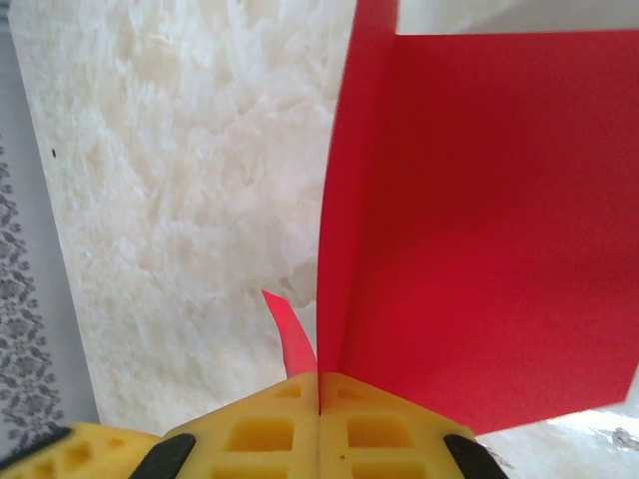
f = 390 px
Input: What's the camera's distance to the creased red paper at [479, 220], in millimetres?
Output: Roughly 151 millimetres
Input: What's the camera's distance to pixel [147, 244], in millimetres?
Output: Roughly 367 millimetres
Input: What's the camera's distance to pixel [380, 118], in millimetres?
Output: Roughly 159 millimetres
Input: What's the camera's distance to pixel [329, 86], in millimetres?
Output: Roughly 197 millimetres
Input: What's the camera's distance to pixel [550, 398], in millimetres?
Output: Roughly 148 millimetres
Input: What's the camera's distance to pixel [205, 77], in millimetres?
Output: Roughly 265 millimetres
